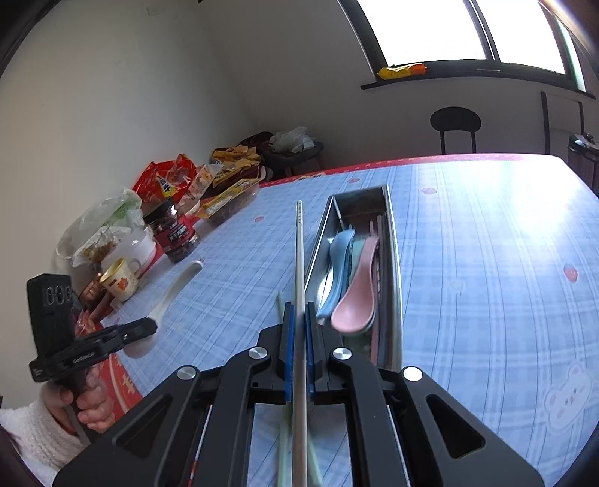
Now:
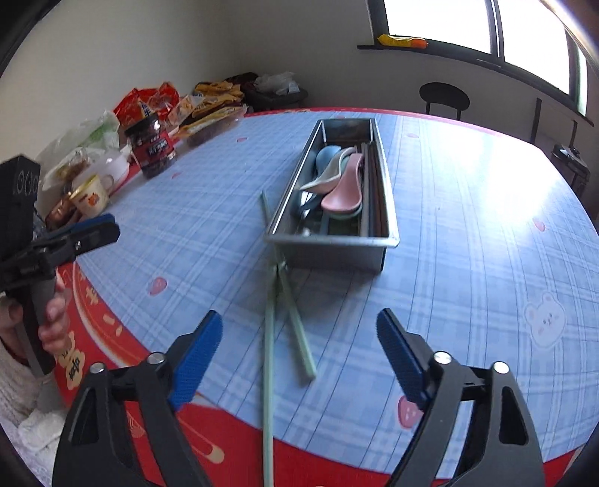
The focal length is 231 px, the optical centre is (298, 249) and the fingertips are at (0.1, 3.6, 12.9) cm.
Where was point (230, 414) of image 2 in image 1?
out of view
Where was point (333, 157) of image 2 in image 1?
[346, 249]
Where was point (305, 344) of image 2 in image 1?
[314, 459]
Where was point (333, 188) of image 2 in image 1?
[346, 291]
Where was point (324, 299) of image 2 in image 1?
[335, 416]
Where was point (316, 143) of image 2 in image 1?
[331, 223]
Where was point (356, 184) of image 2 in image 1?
[370, 284]
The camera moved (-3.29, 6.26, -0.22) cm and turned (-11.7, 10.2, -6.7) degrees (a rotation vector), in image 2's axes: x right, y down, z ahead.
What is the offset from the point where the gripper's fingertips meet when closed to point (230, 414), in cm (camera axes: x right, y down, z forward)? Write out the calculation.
Match in image 1: out of view, so can't triangulate
Depth: about 12.2 cm
Right of the camera: about -4.6 cm
Down from the camera: about 11.2 cm
From the fingertips = (right, down, depth) - fingertips = (-4.6, 11.2, 12.2) - (0.1, 3.6, 12.9) = (-4.7, 7.6, -0.7) cm
Would closing now pinch that exact spot? no
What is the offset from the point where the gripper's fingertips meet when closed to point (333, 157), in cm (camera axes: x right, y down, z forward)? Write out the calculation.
Match in image 1: (346, 249)
Lens distortion: too large to triangulate
Depth: about 27.2 cm
Right of the camera: about 4.4 cm
Down from the camera: about -11.5 cm
From the fingertips = (right, down, depth) - fingertips = (4.4, -11.5, 27.2) - (0.1, 3.6, 12.9) = (4.3, -15.1, 14.3) cm
Would closing now pinch that exact spot? no
